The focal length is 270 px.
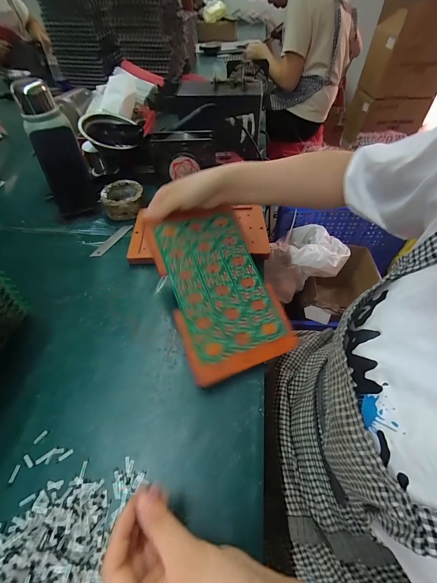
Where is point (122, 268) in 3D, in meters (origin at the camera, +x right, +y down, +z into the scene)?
(-0.163, -0.040, 0.462)

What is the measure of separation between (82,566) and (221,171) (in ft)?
1.419

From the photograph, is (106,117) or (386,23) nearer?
(106,117)

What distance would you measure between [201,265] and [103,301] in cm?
16.4

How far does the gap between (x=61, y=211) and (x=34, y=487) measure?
0.448 meters

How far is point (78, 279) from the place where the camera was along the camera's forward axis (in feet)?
1.473

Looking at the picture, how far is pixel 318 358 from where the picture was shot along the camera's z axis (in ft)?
1.397

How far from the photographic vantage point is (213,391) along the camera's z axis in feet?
1.065

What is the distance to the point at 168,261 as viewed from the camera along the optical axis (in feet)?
1.180

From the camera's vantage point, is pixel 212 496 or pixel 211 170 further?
pixel 211 170

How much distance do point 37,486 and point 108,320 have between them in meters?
0.196

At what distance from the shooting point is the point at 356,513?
28.1 centimetres

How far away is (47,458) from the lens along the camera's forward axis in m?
0.286

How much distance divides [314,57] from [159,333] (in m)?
1.422

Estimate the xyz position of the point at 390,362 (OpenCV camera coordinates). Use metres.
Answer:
(0.139, 0.058, 0.221)

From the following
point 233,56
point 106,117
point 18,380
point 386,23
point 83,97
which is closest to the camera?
point 18,380

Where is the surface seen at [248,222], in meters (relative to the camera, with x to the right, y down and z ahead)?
(0.057, -0.133, 0.527)

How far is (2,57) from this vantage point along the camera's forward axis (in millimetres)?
1146

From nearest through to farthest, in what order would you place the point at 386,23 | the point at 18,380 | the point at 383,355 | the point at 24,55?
the point at 383,355 < the point at 18,380 < the point at 24,55 < the point at 386,23

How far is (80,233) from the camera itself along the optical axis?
510 mm

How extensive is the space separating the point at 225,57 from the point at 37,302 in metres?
1.661

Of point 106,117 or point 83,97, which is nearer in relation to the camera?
point 106,117

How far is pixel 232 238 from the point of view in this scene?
393 mm
